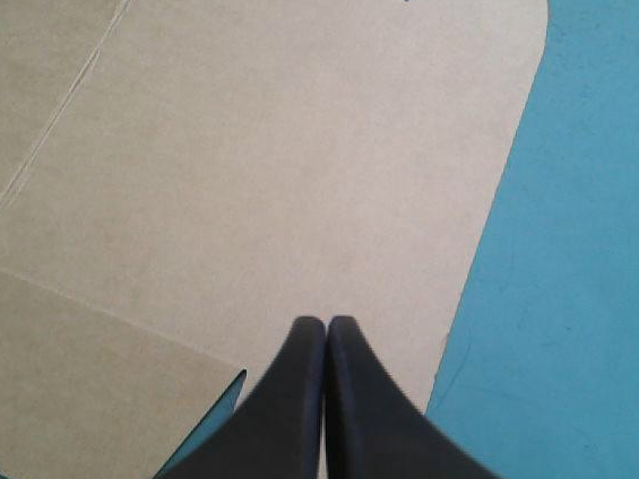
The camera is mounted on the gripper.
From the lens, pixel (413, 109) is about 36.7cm away.
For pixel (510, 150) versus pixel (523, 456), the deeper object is pixel (510, 150).
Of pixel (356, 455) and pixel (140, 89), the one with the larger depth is pixel (140, 89).
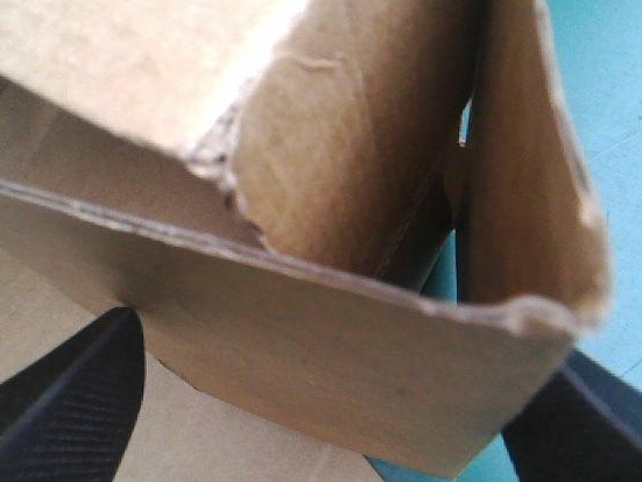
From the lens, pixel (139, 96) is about 7.2cm away.
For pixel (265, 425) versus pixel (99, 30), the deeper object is pixel (265, 425).
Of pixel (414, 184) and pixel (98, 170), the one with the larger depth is pixel (98, 170).
